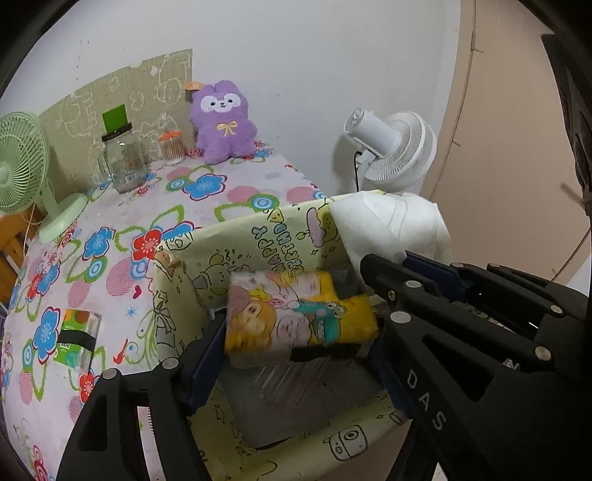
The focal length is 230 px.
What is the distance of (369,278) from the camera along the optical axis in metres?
0.124

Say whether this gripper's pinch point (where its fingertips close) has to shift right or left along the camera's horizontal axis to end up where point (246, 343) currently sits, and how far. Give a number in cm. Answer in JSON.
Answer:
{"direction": "left", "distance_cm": 2.2}

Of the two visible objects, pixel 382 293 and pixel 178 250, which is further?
pixel 178 250

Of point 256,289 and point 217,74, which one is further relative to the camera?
point 217,74

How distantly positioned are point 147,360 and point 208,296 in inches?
3.76

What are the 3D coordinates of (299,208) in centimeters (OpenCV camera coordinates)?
(0.1, -3.7, 16.6)

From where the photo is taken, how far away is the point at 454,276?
94mm

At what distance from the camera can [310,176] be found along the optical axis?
76.7 cm

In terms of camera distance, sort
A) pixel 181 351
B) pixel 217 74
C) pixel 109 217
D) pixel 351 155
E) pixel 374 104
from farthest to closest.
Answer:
1. pixel 351 155
2. pixel 374 104
3. pixel 217 74
4. pixel 109 217
5. pixel 181 351

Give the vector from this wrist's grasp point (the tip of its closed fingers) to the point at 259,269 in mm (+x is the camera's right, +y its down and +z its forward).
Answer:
(-31, -26, 52)

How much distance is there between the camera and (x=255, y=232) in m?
0.160

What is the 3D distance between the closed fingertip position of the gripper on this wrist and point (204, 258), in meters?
0.080

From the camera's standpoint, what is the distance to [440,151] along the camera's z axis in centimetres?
86.1

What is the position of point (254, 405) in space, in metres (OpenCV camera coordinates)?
(-0.035, 0.115, 0.149)

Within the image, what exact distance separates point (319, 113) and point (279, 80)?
0.173 meters

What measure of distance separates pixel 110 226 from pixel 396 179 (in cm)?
68.2

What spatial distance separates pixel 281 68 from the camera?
44.8 centimetres

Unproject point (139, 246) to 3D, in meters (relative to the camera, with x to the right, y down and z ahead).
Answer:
(-0.225, -0.018, 0.266)

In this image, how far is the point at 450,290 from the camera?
0.317ft

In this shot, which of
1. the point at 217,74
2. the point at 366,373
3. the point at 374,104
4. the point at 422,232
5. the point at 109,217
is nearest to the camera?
the point at 422,232

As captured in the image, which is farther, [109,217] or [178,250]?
[109,217]

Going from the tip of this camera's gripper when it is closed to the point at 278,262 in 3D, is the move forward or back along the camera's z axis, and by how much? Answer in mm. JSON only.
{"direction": "forward", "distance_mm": 58}

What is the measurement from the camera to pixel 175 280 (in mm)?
135

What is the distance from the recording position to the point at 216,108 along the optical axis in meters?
0.383

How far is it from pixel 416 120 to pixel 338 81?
0.263 meters

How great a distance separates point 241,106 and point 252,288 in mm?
473

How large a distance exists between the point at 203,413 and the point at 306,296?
0.080m
